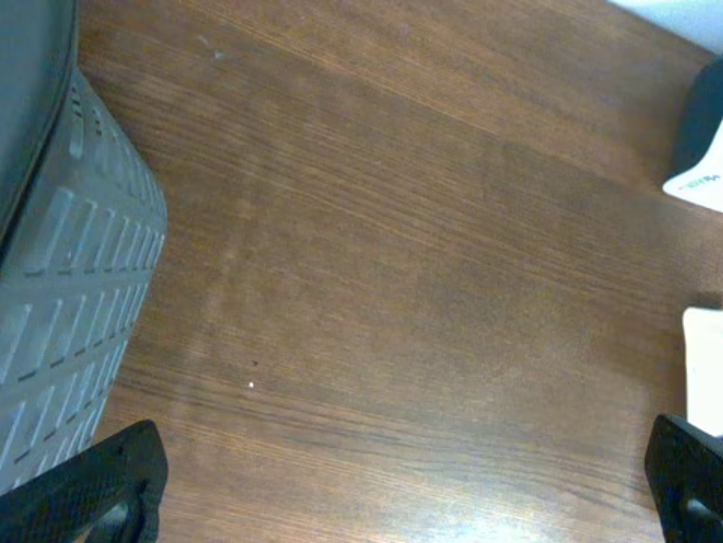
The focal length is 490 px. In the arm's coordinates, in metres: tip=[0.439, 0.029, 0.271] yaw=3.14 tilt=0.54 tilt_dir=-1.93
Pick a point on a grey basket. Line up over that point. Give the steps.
Grey basket: at (18, 412)
Going straight down, the gripper lands at: (331, 333)
Gap right in the image ≈ -0.115 m
Gap up in the image ≈ -0.011 m
Image right, in the arm's axes = (cos(yaw), sin(yaw)) = (cos(3.14), sin(3.14)) = (-1.000, 0.002)
Image up, in the arm's axes = (-sin(yaw), cos(yaw)) = (-0.002, -1.000)
Move = gap right × image right + gap up × image up = -0.115 × (-1.000, 0.002) + (-0.011) × (-0.002, -1.000) = (0.115, 0.011) m
Goal = tip + move = (0.439, 0.029) + (0.115, 0.011) = (0.554, 0.040) m
Distance to move = √(0.115² + 0.011²) = 0.116 m
Lined up already (within 0.02 m)? 0.116 ≥ 0.02, so no
